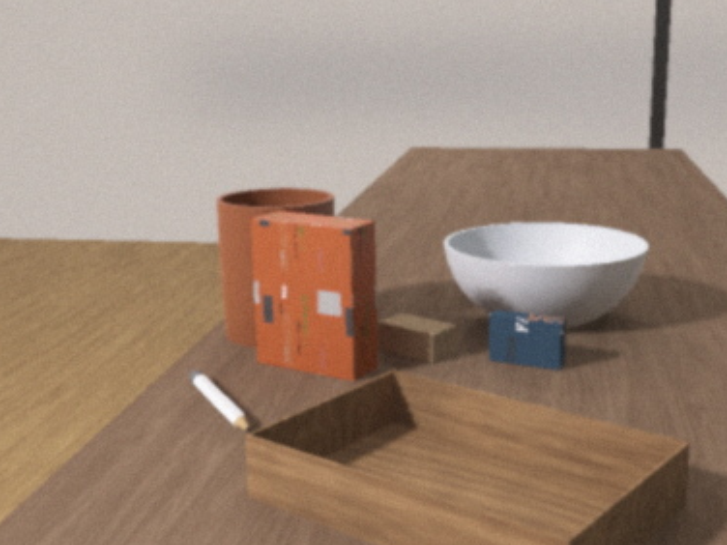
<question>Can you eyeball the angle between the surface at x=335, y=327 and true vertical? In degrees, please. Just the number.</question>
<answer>0</answer>
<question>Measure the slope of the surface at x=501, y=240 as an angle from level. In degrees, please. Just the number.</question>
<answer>75</answer>
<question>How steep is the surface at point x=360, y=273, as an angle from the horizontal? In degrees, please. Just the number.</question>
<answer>90</answer>
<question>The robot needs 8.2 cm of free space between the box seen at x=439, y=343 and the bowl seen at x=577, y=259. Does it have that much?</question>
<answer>No</answer>
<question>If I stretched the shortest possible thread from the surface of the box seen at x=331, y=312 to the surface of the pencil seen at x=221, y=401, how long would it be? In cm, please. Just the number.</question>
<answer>5.9</answer>
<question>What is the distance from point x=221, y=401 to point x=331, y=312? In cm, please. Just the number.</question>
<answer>11.7</answer>
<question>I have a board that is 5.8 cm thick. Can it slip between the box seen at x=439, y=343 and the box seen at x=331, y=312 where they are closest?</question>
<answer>No</answer>
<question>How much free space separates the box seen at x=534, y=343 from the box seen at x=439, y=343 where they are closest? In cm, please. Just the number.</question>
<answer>3.1</answer>
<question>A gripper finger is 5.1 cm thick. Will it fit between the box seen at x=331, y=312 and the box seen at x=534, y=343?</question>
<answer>Yes</answer>
